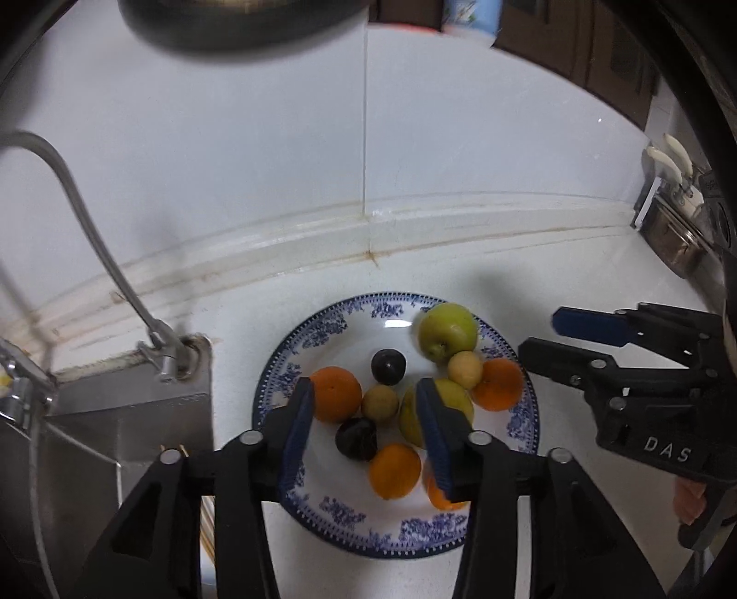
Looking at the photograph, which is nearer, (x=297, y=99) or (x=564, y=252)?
(x=297, y=99)

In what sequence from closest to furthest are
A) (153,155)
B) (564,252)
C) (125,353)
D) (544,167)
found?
(153,155)
(125,353)
(544,167)
(564,252)

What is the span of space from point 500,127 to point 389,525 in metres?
0.38

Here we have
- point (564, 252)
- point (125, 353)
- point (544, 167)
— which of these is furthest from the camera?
point (564, 252)

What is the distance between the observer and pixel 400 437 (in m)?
0.19

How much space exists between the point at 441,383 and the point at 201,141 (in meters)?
0.27

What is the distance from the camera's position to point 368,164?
9.73 inches

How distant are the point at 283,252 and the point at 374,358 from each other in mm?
149

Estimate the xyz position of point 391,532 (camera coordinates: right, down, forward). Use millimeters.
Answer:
(17, 138, 138)

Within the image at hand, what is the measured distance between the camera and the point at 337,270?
302mm

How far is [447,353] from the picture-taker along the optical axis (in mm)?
205

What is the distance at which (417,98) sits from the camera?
20.4 cm

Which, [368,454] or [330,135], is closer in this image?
[368,454]

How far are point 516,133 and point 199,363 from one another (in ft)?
1.40

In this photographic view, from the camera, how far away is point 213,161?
0.20m

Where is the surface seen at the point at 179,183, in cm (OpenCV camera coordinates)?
(-16.7, -11.6, 19.5)

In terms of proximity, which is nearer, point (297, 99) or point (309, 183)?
point (297, 99)

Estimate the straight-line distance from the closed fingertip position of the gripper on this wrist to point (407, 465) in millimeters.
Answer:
68

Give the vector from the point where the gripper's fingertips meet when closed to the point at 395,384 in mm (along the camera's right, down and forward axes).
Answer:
(23, 19, 77)

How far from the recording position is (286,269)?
0.966 feet

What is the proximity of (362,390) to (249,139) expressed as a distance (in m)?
0.23

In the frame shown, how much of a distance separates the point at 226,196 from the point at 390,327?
7.65 inches

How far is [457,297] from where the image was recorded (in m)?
0.28

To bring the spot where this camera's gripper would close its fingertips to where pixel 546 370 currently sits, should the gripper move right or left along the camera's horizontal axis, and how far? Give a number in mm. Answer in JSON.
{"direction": "right", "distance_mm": 85}

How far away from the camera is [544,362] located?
114 mm

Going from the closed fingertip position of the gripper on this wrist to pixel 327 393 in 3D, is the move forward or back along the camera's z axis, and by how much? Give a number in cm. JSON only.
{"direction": "forward", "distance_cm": 4.8}

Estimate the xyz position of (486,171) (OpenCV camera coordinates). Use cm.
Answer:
(14.5, -16.9, 28.6)
